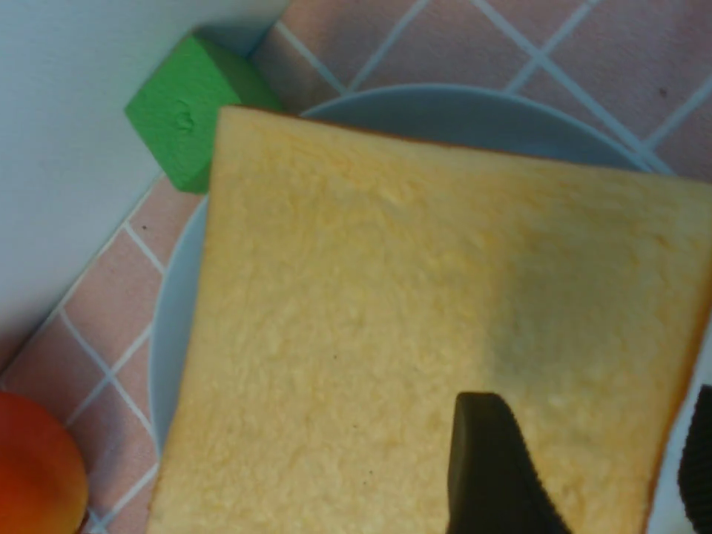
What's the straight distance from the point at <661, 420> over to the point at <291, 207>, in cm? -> 9.2 centimeters
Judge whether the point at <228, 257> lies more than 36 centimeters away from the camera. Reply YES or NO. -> NO
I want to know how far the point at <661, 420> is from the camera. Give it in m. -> 0.130 meters
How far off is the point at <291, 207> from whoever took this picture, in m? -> 0.162 meters
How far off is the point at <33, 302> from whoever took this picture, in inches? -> 10.7 inches
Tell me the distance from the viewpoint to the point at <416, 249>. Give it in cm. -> 14.8 centimeters
